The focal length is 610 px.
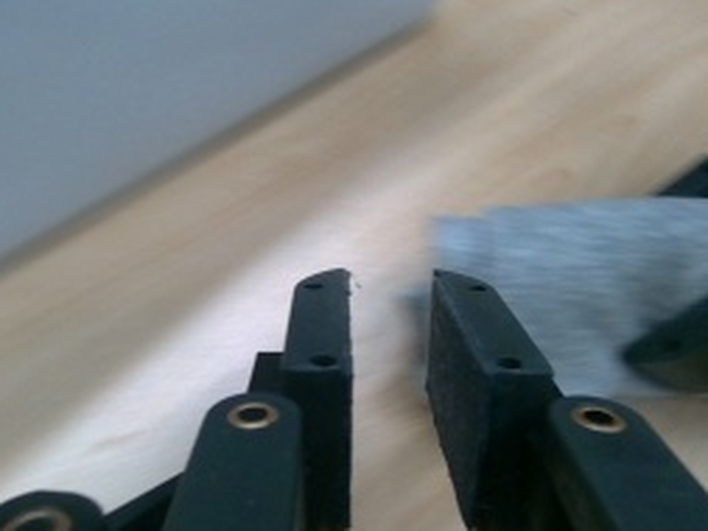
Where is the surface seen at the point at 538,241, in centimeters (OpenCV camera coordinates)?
(3.3, -0.4, 11.1)

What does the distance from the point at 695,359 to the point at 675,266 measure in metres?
0.019

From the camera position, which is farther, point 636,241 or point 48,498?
point 636,241

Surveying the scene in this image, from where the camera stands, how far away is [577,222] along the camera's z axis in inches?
4.70

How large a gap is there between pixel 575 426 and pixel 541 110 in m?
0.182

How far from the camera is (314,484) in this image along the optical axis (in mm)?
77

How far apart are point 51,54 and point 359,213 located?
0.292 feet

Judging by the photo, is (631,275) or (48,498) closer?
(48,498)

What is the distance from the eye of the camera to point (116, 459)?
0.120 metres

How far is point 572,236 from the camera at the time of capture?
114 millimetres

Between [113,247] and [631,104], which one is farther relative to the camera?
[631,104]

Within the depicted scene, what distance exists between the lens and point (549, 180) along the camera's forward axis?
0.202m

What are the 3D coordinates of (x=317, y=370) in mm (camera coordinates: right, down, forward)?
(-5, 13, 74)

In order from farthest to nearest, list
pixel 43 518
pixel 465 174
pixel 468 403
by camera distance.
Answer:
pixel 465 174 > pixel 468 403 > pixel 43 518

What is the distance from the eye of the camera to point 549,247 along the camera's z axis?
0.362ft

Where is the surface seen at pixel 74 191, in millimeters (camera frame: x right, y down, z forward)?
(-68, -18, 146)

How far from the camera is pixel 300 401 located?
0.075 meters

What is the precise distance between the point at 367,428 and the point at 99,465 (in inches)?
2.24

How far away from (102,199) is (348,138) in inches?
3.13

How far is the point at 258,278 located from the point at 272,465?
99 millimetres

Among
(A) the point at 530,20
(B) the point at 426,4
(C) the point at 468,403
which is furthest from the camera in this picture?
(A) the point at 530,20

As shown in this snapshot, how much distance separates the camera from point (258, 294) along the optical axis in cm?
15.3

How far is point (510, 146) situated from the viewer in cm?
20.9
